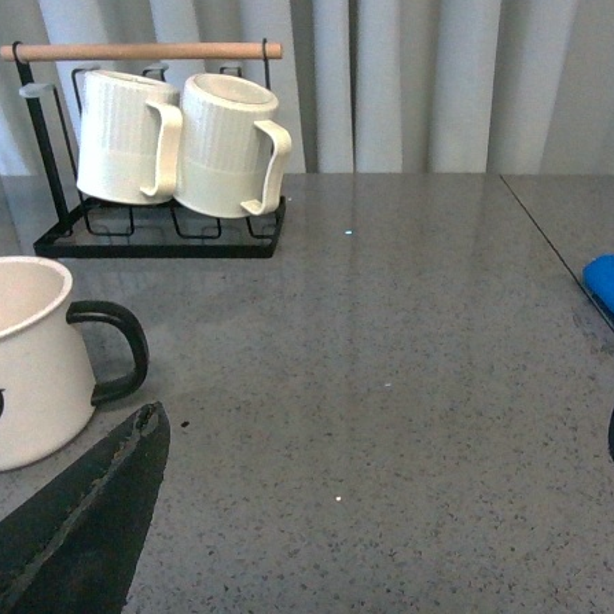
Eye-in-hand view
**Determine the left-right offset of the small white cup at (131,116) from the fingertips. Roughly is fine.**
Left by 17 centimetres.

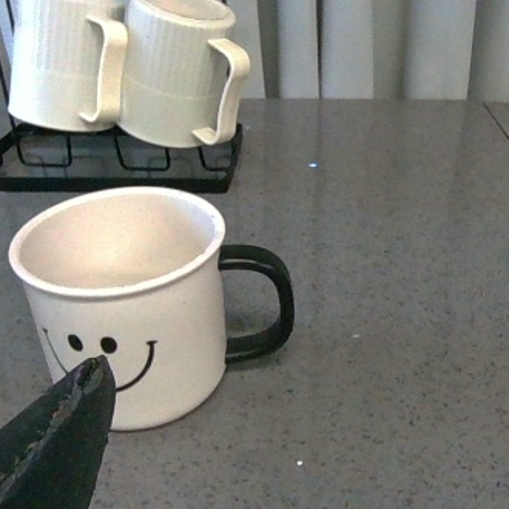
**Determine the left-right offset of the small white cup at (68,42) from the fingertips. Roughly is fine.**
Left by 17 centimetres.

